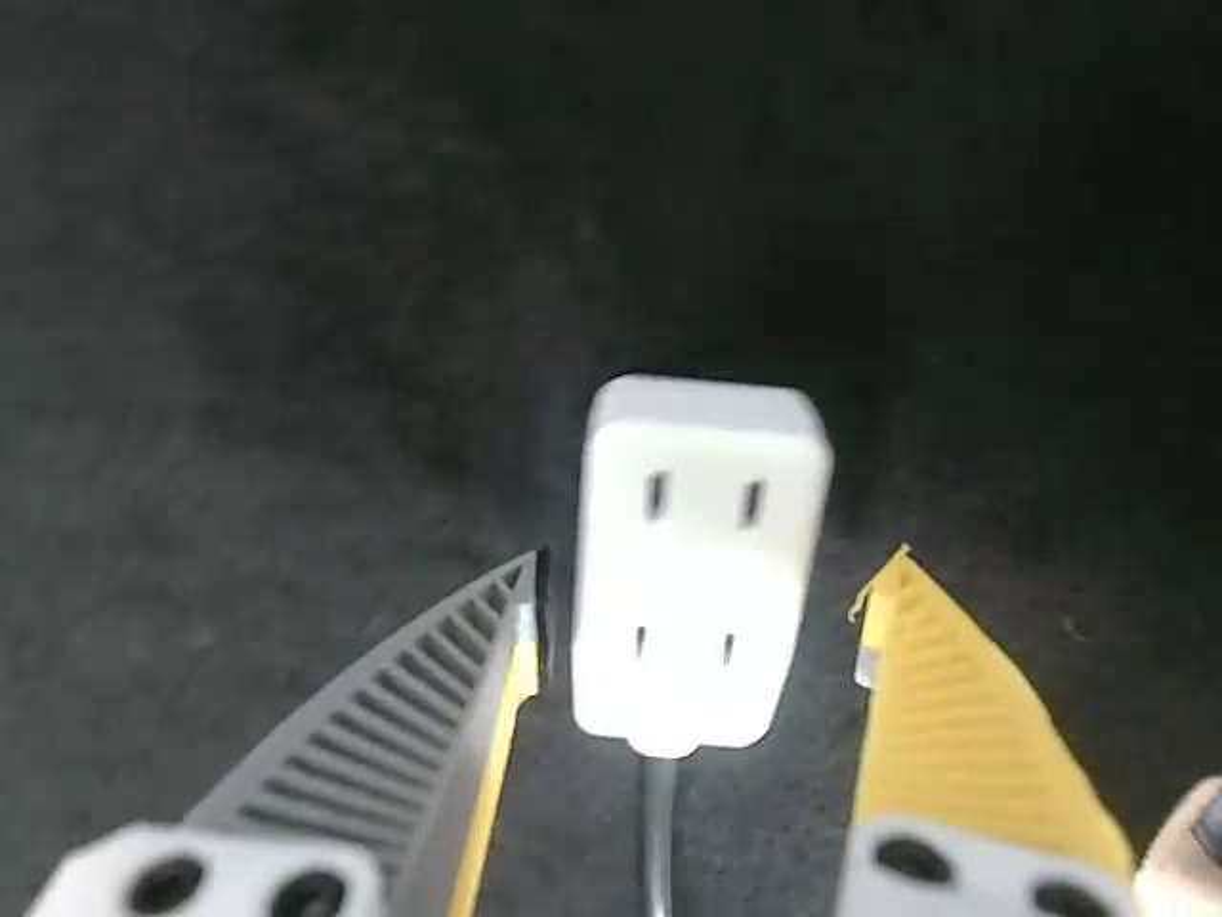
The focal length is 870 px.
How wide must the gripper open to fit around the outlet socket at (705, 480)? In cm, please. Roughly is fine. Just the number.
3
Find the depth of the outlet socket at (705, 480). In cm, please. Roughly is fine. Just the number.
11
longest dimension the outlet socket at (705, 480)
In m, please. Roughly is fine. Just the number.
0.06
